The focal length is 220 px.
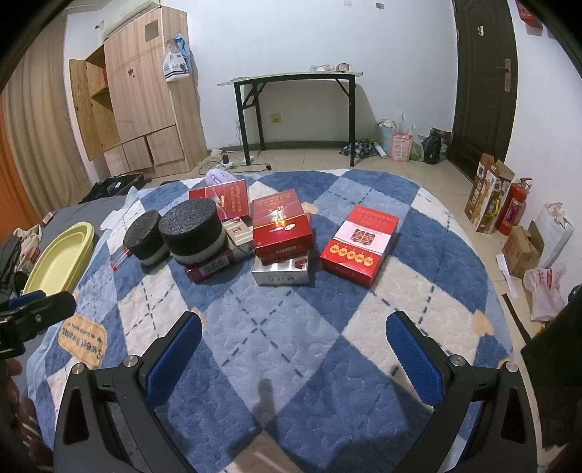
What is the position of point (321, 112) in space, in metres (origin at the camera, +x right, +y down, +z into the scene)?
(0.223, -1.107, 1.593)

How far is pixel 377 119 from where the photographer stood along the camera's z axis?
1524mm

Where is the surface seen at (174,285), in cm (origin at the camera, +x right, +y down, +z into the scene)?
(-14.4, 4.2, 24.7)

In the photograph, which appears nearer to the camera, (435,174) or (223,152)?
(435,174)

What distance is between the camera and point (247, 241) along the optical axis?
10.00 inches

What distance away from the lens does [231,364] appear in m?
0.18

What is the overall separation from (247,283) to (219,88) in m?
1.99

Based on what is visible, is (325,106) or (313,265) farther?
(325,106)

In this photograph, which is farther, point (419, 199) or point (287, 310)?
point (419, 199)

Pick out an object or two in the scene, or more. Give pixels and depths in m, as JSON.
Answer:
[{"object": "red box", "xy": [282, 225], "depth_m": 0.241}, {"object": "silver box", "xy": [279, 273], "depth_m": 0.223}, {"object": "blue-and-white checked blanket", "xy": [291, 321], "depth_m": 0.204}, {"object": "flat red carton", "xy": [360, 244], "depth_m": 0.230}]

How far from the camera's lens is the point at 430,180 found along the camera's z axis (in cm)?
128.3

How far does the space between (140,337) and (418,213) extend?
0.38 m

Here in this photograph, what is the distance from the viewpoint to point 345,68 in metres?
1.01

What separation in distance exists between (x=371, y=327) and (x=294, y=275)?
0.09 m

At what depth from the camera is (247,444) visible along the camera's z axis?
12.5cm

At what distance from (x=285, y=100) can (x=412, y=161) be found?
1.12 meters

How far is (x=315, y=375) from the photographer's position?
0.537ft

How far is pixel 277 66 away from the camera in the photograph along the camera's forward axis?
1344mm
